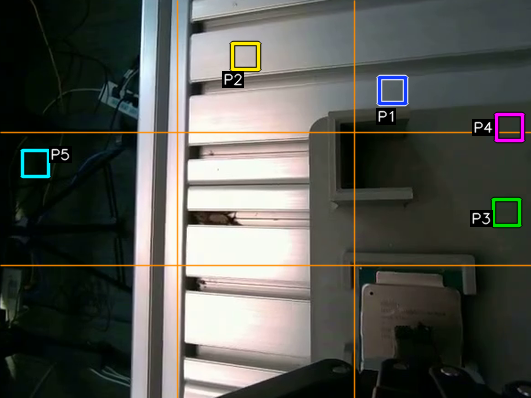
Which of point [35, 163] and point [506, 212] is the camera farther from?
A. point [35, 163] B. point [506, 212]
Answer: A
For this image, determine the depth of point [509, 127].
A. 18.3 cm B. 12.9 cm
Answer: A
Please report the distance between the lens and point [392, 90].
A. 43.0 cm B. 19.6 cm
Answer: B
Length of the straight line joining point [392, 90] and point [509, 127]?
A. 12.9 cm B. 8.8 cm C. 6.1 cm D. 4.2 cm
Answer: C
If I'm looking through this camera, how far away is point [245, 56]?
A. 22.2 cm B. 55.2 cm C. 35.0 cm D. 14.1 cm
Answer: A
